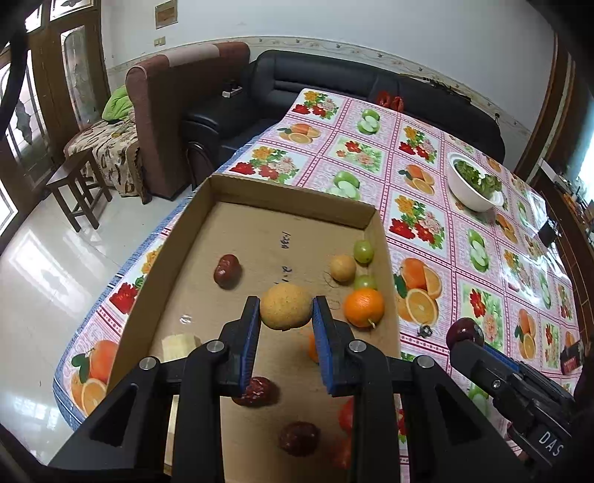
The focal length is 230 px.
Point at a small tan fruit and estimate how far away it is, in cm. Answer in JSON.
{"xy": [342, 268], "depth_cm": 21.1}
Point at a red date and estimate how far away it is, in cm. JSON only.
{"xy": [227, 271], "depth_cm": 19.8}
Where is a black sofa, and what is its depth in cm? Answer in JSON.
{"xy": [334, 84], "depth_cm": 114.6}
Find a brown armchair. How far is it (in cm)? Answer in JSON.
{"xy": [178, 112], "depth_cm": 103.5}
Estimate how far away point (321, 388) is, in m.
0.156
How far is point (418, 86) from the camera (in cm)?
100.4
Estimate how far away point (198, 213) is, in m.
0.241
